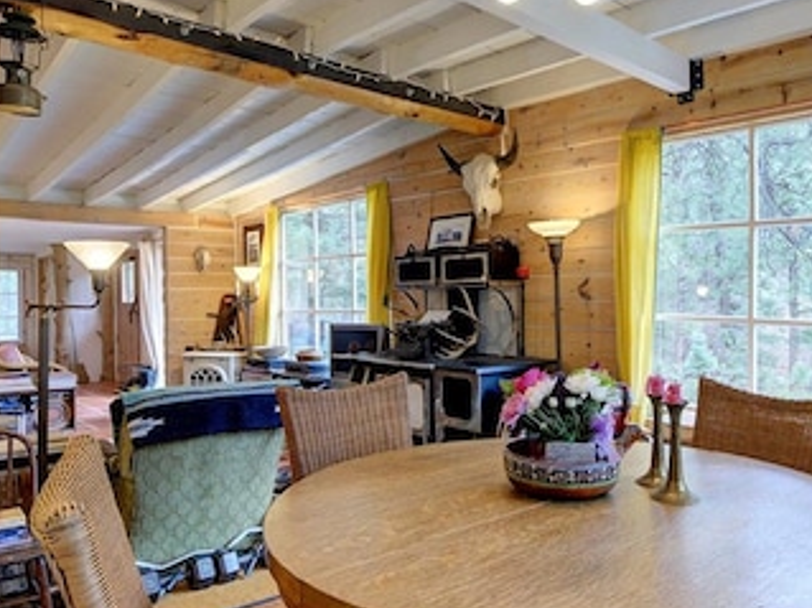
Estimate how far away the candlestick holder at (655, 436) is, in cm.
170.8
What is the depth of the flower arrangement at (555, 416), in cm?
164.1
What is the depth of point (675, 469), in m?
1.602
